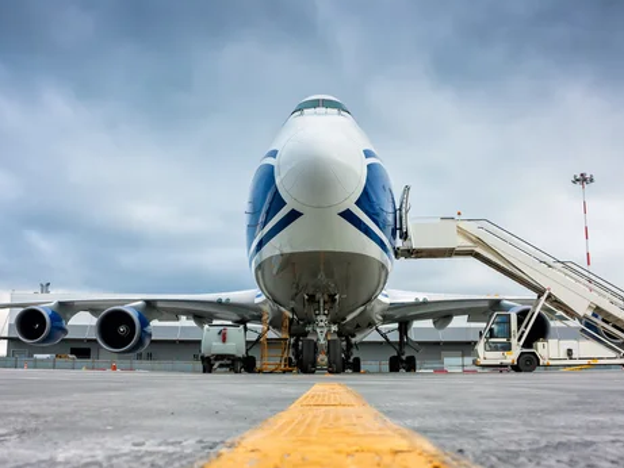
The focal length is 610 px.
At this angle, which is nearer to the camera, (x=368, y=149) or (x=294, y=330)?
(x=368, y=149)

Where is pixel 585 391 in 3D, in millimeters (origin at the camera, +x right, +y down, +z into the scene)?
(2295, 1324, 5098)

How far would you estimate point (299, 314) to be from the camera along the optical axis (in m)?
12.9

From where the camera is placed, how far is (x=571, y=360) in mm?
15599

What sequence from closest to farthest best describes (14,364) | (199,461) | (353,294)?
(199,461), (353,294), (14,364)

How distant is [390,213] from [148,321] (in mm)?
7613

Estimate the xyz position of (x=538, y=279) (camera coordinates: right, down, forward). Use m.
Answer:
(5.85, 1.17, 15.73)

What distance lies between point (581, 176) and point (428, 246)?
24798mm

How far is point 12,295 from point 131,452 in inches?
1576

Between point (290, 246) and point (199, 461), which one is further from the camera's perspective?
point (290, 246)

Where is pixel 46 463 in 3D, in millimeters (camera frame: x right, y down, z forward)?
(-642, 556, 1486)

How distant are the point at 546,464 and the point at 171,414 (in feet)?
6.20

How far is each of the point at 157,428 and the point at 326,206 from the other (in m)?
7.96

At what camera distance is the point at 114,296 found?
1810 cm

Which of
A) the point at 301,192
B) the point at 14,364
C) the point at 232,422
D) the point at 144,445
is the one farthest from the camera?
the point at 14,364

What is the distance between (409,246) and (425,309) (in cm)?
334

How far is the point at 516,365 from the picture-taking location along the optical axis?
1551 centimetres

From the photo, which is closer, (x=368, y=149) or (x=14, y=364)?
(x=368, y=149)

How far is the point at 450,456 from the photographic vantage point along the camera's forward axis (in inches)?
60.5

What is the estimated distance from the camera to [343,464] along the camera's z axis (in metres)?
1.38

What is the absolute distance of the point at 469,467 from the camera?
1387 mm

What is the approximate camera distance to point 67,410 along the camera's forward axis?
10.1 ft

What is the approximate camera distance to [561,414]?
9.56ft
